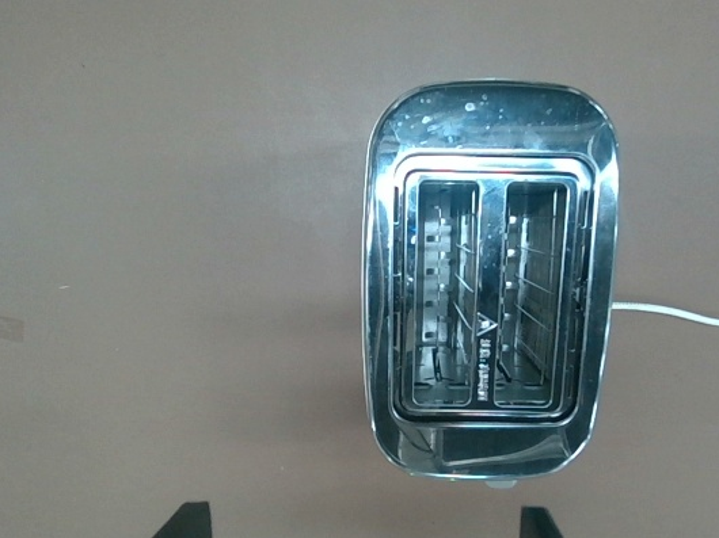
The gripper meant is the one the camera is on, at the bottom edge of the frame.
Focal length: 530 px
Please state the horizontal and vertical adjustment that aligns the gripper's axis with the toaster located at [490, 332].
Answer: It's 0.065 m right and 0.038 m up in the gripper's frame.
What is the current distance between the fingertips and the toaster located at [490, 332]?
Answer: I'd put it at 0.182 m.
